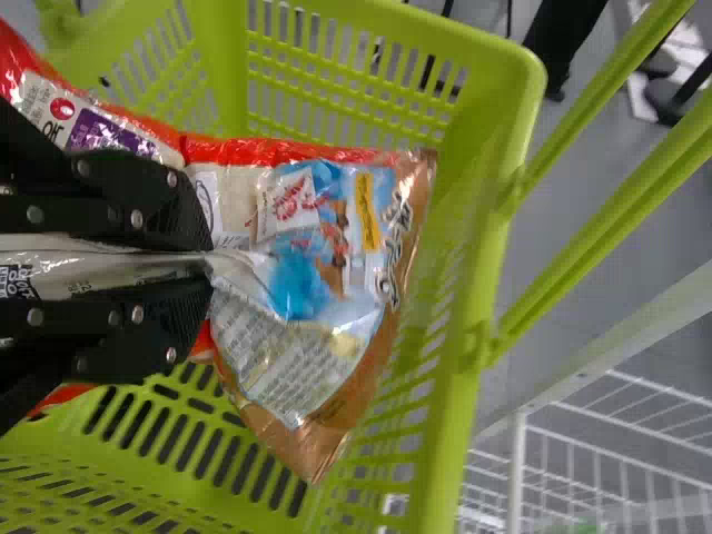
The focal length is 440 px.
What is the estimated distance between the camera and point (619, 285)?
4.576 feet

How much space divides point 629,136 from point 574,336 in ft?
3.50

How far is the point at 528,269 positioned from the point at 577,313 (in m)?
0.19

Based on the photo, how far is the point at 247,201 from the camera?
18.8cm

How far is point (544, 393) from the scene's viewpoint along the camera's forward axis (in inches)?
13.80

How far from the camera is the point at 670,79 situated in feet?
6.88

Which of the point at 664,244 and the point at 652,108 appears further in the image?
the point at 652,108

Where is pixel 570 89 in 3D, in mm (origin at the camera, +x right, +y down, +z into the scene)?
(937, -786, 1949)

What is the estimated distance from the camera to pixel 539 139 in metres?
1.73

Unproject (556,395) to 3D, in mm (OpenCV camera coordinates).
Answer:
(155, 104, 345)

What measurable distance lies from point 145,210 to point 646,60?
2.65m

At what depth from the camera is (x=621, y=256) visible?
145.9 centimetres

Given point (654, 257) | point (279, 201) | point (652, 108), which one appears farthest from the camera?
point (652, 108)

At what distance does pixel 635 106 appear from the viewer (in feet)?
6.44

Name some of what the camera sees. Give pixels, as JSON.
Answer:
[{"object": "snack bag", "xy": [300, 263]}]

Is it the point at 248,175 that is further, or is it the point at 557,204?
the point at 557,204

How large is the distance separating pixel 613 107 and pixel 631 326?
6.794 feet

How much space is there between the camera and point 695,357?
1282mm
